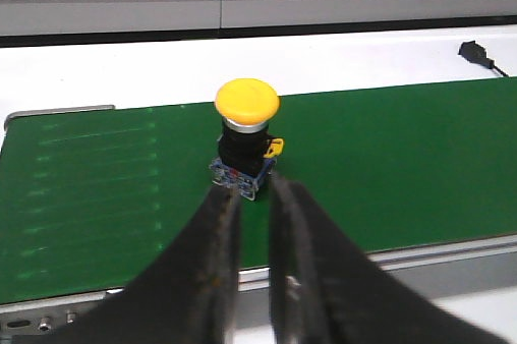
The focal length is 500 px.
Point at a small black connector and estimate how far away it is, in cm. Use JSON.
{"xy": [470, 51], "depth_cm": 57.3}
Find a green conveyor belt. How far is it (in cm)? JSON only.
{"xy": [420, 164], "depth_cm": 36.1}
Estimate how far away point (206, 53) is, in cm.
55.9
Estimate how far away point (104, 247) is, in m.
0.297
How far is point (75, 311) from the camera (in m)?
0.275
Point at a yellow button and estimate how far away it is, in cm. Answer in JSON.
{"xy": [246, 102], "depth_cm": 28.3}
